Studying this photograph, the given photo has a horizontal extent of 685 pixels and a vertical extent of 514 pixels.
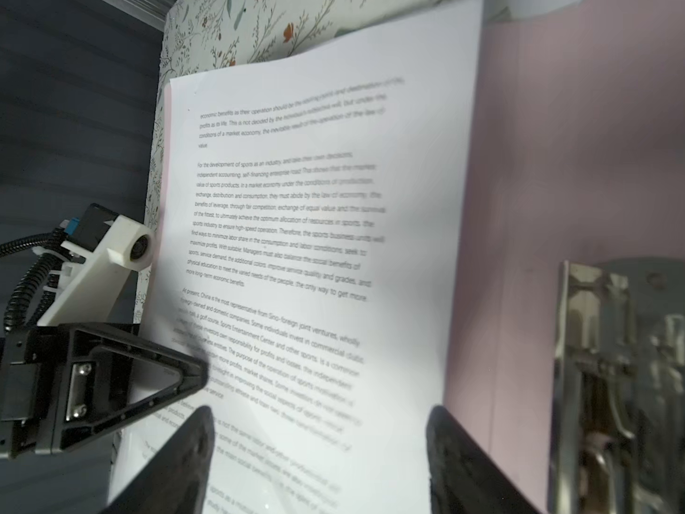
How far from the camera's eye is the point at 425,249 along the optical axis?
0.512 ft

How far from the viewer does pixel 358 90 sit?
178mm

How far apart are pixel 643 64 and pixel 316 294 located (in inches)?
6.31

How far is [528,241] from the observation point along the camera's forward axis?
142 millimetres

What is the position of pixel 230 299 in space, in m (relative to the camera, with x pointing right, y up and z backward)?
(-0.075, -0.026, -0.206)

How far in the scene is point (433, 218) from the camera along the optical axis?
0.154 metres

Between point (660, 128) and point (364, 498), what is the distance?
0.186 meters

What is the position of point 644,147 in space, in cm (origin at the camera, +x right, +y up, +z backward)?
(10.7, 3.7, -12.0)

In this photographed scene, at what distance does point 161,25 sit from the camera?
1.851 ft

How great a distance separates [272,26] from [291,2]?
29 millimetres

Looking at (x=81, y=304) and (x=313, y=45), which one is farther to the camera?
(x=313, y=45)

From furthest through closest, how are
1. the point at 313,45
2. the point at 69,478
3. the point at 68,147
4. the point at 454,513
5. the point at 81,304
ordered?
the point at 69,478
the point at 68,147
the point at 313,45
the point at 81,304
the point at 454,513

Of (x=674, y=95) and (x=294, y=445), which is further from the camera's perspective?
(x=294, y=445)

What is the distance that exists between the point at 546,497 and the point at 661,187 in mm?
115

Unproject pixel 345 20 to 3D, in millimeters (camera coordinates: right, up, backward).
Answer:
(1, 160, -223)

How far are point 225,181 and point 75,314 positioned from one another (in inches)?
5.19

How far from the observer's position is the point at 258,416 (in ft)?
0.623

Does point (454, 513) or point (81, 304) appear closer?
point (454, 513)

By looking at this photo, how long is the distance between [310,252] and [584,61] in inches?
5.67

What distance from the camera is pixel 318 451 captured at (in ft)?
0.560

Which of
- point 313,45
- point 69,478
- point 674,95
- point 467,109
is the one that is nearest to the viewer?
point 674,95

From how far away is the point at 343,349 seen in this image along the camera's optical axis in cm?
16.8

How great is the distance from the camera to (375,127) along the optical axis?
0.554 feet
